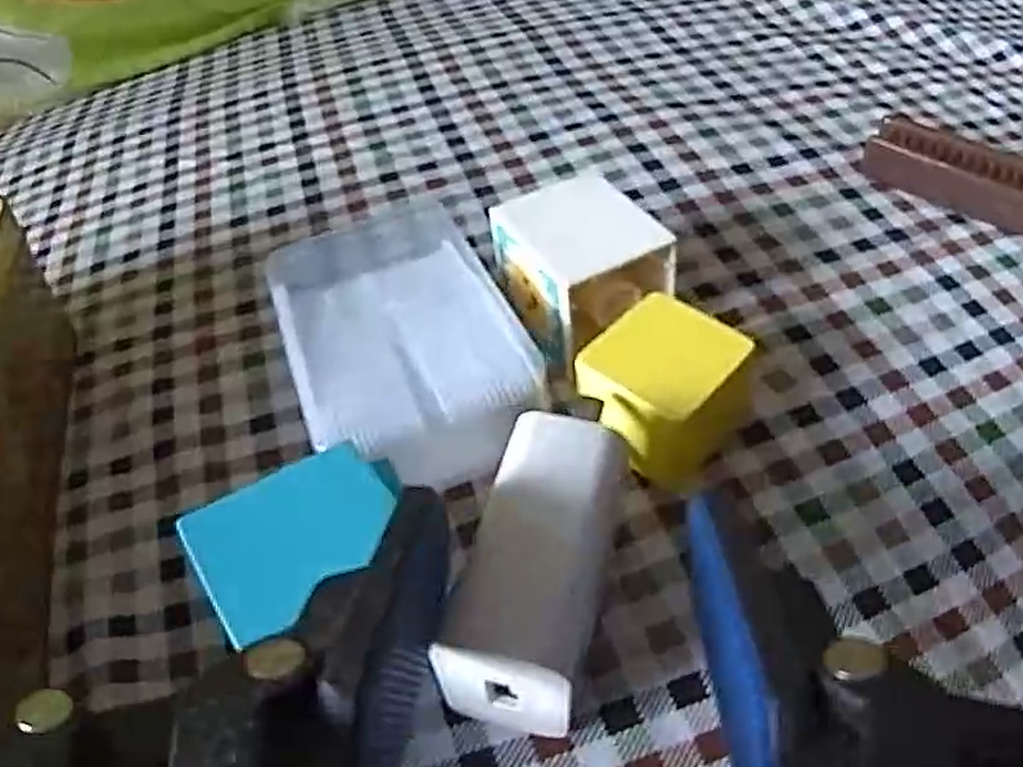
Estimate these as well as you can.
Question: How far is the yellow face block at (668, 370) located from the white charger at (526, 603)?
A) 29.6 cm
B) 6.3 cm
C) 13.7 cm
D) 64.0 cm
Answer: B

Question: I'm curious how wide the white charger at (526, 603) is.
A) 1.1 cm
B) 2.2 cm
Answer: B

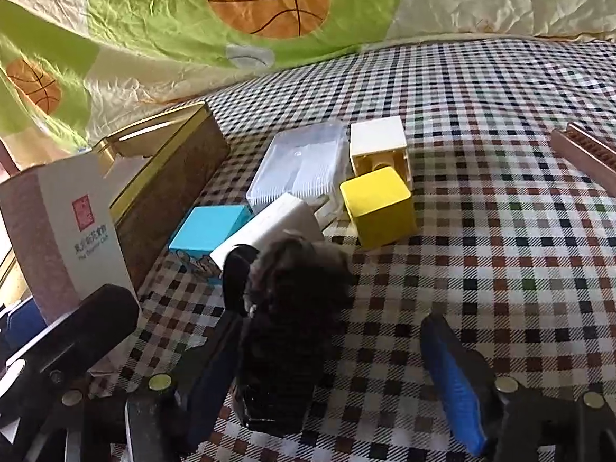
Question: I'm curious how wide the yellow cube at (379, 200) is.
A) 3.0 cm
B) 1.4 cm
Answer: A

